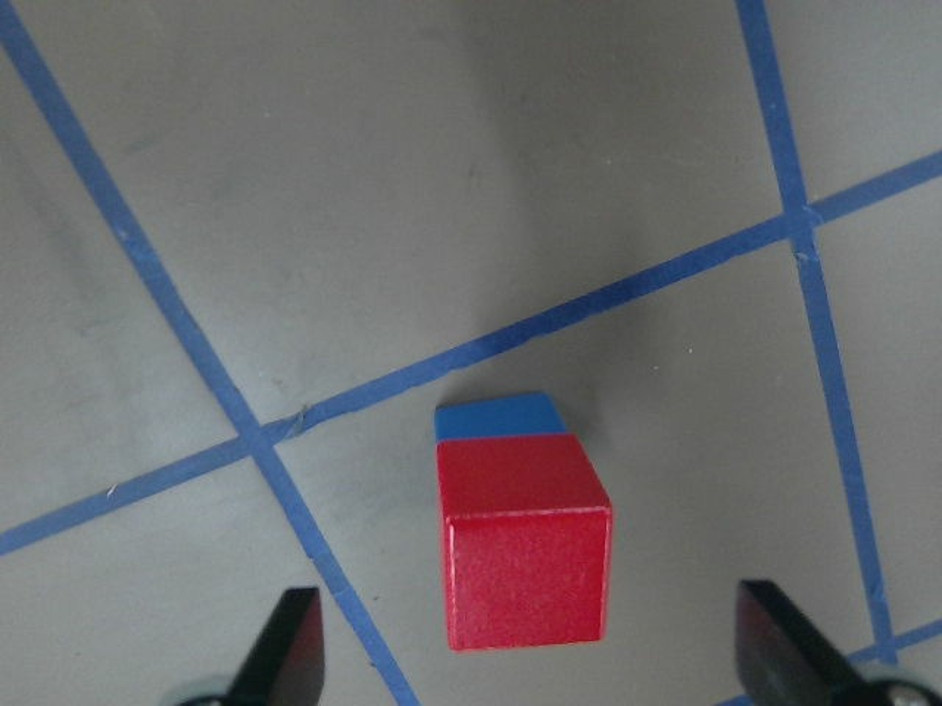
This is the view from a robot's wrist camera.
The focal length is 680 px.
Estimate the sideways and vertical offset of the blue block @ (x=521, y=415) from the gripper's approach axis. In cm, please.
0.7 cm right, then 2.1 cm up.
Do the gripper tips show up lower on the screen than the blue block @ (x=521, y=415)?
Yes.
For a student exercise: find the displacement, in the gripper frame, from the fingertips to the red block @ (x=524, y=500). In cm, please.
0.3 cm right, then 1.0 cm up, then 4.2 cm forward.
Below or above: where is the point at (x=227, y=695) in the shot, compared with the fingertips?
Below.
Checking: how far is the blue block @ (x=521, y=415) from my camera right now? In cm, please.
27.0 cm.
